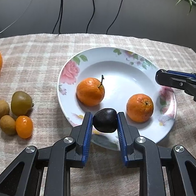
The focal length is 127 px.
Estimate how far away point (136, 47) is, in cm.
31.6
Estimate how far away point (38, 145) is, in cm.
12.6
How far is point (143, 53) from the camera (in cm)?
30.5
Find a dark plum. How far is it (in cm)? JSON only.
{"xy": [104, 120], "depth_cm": 11.1}
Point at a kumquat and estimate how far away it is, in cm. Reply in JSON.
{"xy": [24, 126], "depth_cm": 12.2}
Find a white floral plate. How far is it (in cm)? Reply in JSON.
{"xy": [128, 61], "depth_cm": 22.9}
